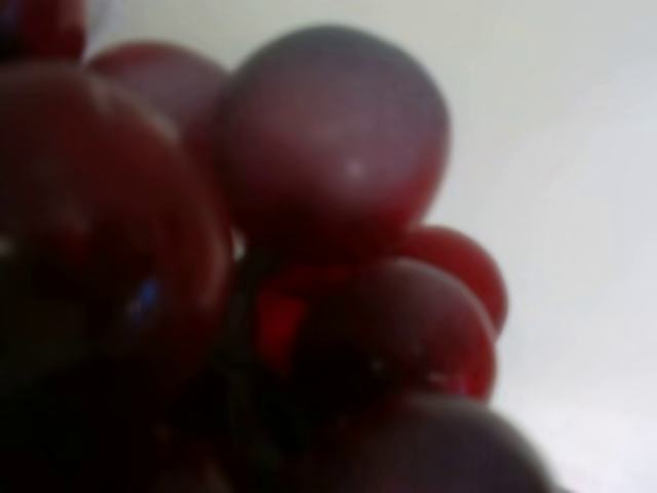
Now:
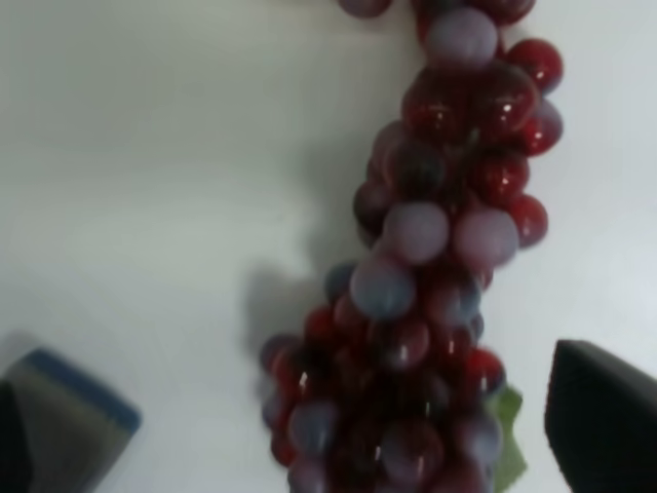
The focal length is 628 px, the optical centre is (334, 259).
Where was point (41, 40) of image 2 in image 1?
[244, 27]
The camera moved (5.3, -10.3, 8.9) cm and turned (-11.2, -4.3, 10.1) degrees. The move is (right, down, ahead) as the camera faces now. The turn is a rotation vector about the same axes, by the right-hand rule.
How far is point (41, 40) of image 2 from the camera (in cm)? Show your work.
Same point in image 1: (244, 27)
Lens distortion: small
Without the rotation = (244, 27) rotated by (11.2, 4.3, -10.1) degrees = (231, -103)
Parallax in x = 231 - 41 = 190 px
Pixels from centre = 231 - 334 = -103 px
Depth = (focal length × move right - pixels from centre × move ahead) / parallax = (628 × 5.3 - (-103) × 8.9) / 190 = (3328.4 - (-916.7)) / 190 = 4245.1 / 190 = 22.3 cm
